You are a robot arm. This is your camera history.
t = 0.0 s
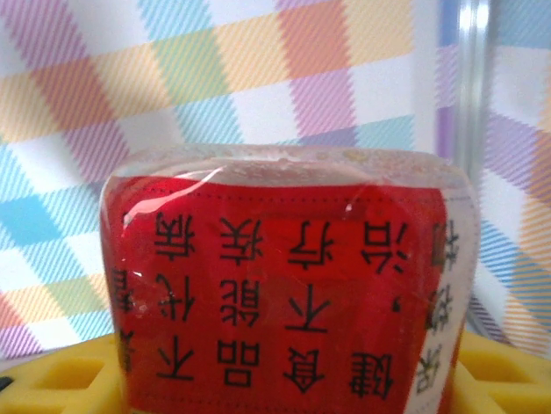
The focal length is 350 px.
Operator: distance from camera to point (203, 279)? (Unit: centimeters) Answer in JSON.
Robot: {"result_cm": 5.4}
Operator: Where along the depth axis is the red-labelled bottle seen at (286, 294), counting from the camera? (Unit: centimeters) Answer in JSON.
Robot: {"result_cm": 5.4}
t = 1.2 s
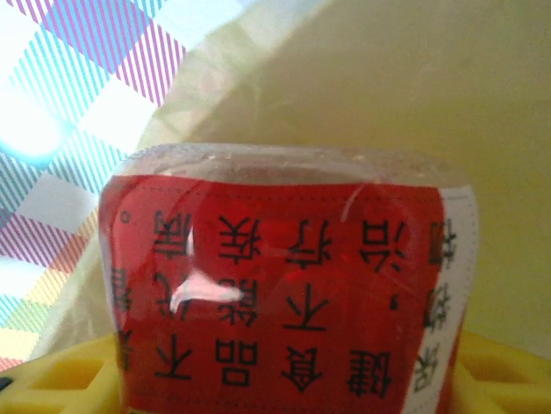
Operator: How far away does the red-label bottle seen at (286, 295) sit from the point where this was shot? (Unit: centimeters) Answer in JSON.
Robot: {"result_cm": 5.4}
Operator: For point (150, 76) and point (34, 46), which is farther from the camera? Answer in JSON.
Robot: {"result": "point (150, 76)"}
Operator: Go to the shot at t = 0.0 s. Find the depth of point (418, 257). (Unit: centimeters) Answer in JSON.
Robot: {"result_cm": 5.3}
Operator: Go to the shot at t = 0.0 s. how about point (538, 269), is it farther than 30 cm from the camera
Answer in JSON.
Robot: {"result": true}
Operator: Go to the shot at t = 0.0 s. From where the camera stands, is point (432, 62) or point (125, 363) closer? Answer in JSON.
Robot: {"result": "point (125, 363)"}
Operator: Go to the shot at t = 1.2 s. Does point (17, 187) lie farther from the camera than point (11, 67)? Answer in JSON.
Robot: {"result": true}
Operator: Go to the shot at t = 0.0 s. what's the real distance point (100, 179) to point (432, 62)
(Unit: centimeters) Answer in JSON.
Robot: {"result_cm": 53.7}
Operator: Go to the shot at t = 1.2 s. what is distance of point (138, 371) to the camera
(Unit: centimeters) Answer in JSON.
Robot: {"result_cm": 5.9}
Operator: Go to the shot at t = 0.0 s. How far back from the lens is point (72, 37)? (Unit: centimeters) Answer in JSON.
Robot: {"result_cm": 45.3}
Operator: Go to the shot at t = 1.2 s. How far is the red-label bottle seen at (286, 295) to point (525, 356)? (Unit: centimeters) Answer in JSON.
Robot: {"result_cm": 5.2}
